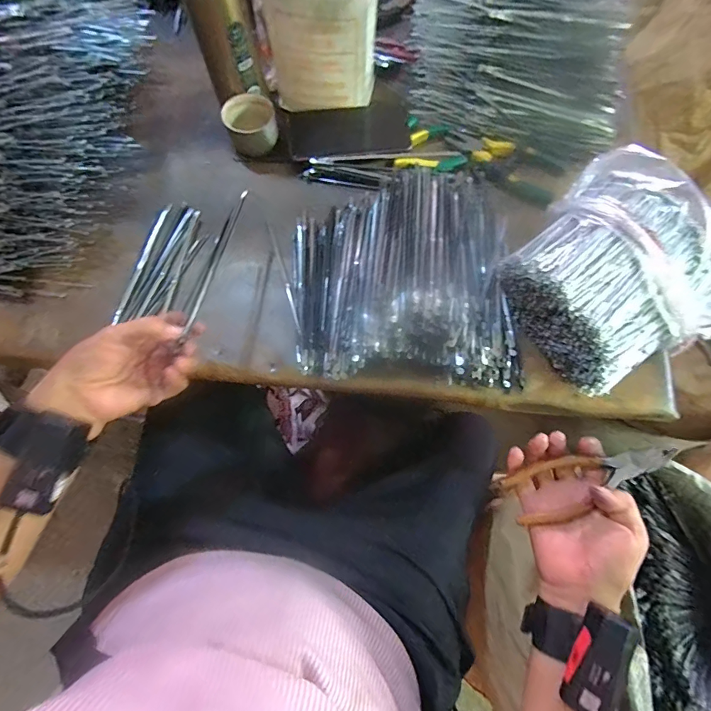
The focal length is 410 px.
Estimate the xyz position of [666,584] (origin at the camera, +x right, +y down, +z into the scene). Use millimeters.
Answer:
(361, 264, 476)

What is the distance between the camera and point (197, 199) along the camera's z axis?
52.1 cm

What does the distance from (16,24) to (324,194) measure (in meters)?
0.348

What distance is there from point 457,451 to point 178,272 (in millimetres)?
435

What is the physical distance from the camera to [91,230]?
0.490m

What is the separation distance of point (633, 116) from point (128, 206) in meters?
1.065

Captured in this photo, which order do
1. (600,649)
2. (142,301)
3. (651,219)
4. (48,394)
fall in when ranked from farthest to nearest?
1. (142,301)
2. (651,219)
3. (48,394)
4. (600,649)

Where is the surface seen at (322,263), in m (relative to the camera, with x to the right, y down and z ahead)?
(-0.038, -0.108, 0.484)

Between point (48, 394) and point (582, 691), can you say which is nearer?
point (582, 691)

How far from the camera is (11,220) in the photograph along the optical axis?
44.9cm

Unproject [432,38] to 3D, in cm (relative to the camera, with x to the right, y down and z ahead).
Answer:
(9.9, -40.4, 51.7)

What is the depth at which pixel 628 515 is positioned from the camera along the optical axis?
0.332m

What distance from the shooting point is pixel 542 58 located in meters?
0.498

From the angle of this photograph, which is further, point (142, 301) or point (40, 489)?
point (142, 301)

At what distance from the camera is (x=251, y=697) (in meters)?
0.268

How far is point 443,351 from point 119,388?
0.962 feet

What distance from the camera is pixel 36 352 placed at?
474 mm

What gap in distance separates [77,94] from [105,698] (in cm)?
54.2

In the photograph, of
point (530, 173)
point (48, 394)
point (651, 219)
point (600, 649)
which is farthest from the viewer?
point (530, 173)

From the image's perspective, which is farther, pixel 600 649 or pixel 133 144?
pixel 133 144

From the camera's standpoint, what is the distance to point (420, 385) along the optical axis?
1.483 ft

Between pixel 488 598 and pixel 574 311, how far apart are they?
47.2 cm

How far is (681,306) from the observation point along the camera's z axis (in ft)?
1.333
